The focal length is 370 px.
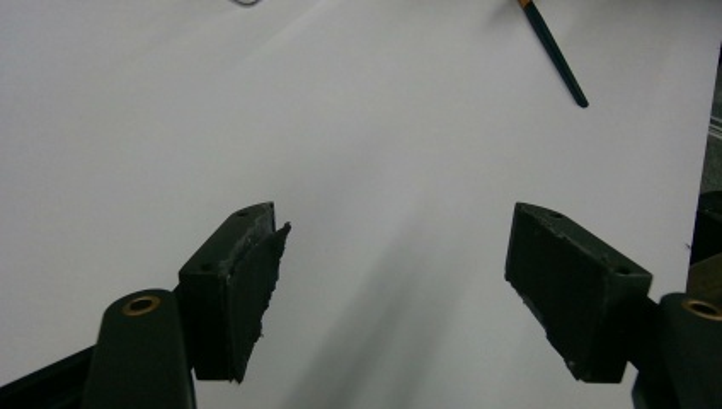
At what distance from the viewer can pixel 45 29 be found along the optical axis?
26.1cm

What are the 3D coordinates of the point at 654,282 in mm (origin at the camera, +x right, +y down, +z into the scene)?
(150, 40, 188)

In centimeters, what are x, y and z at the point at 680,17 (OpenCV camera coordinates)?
(26.7, -15.6, 30.7)

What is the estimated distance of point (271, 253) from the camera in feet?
0.313

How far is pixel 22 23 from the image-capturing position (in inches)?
10.38

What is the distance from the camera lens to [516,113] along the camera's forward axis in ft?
0.794

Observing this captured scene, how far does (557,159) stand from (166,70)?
259 mm

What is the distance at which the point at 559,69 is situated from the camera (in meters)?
0.264

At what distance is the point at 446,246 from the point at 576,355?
0.115 meters

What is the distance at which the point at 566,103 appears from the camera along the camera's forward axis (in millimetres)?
249

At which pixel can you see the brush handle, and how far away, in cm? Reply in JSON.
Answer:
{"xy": [552, 55], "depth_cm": 27.0}

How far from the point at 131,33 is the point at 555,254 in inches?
12.06

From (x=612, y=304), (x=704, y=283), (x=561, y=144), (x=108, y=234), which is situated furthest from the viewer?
(x=704, y=283)

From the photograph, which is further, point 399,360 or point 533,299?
point 399,360

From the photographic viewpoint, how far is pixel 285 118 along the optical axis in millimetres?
230

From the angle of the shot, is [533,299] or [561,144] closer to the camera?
[533,299]

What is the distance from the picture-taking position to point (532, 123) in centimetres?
23.8
